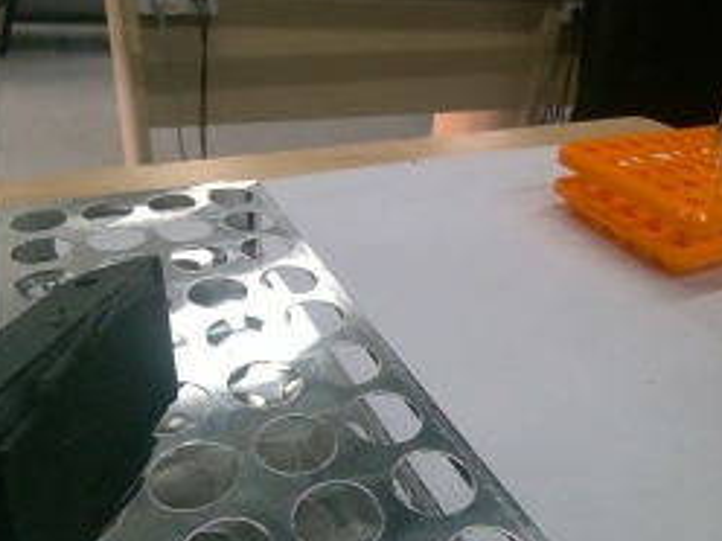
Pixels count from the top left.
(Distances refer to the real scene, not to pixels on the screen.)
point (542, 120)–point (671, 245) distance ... 170.6cm
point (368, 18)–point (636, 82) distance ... 70.1cm
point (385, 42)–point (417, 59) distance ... 11.6cm
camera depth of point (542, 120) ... 196.5cm
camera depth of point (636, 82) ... 147.4cm
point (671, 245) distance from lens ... 37.1cm
